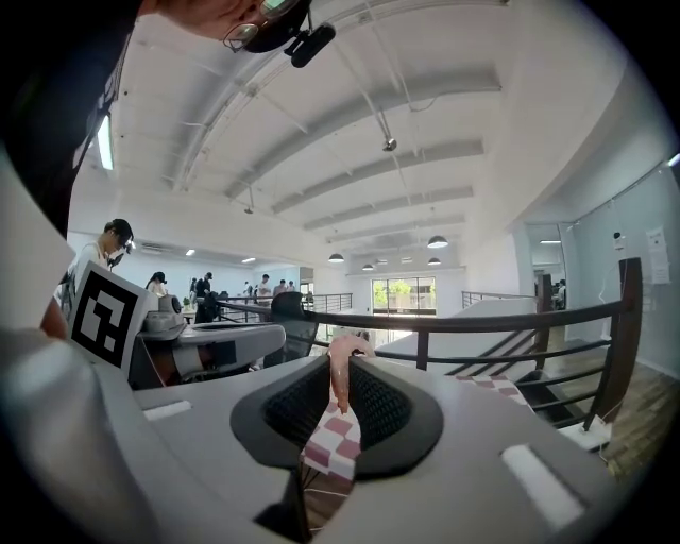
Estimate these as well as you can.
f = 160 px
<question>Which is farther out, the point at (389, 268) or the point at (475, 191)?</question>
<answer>the point at (389, 268)</answer>
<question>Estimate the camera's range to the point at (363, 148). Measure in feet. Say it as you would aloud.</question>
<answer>eight feet</answer>
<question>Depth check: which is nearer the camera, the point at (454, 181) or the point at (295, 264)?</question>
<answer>the point at (454, 181)</answer>
